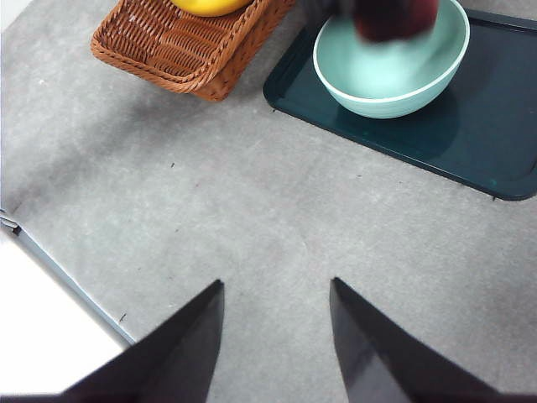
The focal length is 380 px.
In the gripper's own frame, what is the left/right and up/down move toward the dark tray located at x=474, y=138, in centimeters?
16.0 to the right, then 0.8 up

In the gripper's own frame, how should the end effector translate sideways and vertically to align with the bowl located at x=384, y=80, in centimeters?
10.1 to the right, then 4.9 up

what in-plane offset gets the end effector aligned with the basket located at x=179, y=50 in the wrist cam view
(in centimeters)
11.5 to the left, then 7.5 up

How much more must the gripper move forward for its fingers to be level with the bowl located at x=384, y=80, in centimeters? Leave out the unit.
26.5

